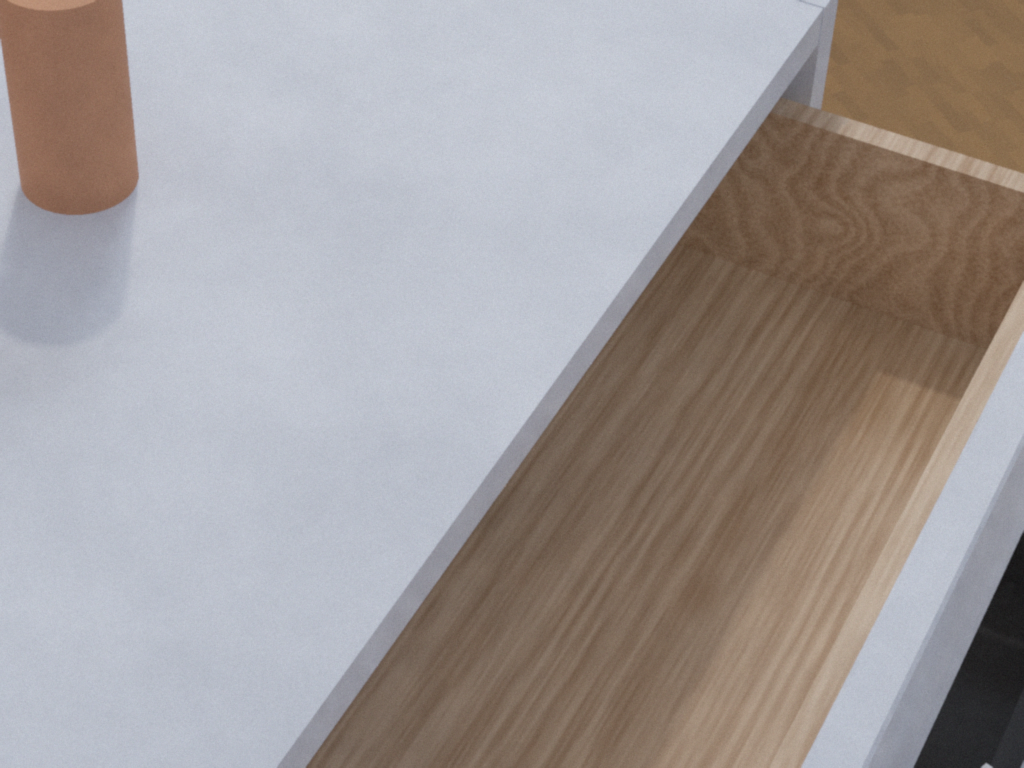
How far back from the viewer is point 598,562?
0.603 meters

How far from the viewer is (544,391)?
20.70 inches

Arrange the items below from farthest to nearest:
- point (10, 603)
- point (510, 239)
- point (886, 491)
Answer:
point (886, 491) > point (510, 239) > point (10, 603)

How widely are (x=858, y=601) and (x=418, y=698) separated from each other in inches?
4.55

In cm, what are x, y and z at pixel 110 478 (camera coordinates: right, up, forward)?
(-8.7, -2.0, 50.1)

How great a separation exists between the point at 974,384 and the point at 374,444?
15.8cm

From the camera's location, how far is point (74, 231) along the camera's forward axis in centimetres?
56.1

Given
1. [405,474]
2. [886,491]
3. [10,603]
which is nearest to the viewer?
[10,603]

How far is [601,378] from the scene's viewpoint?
0.654m

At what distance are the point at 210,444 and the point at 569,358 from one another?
0.280 ft

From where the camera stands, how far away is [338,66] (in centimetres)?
61.4

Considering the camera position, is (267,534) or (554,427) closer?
(267,534)

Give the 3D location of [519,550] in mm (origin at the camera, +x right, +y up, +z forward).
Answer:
(2, -44, 605)

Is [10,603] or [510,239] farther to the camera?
[510,239]

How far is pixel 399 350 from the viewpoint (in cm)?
53.4

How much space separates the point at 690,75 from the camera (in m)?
0.617

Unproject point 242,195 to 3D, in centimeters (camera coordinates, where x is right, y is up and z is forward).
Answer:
(-6.7, 4.7, 57.3)

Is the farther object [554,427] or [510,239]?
[554,427]

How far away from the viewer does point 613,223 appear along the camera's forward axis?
0.570 m

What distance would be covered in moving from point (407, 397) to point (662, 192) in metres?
0.098

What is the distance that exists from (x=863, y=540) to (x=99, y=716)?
236 millimetres

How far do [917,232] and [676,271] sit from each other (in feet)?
0.246

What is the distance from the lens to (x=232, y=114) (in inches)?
23.50
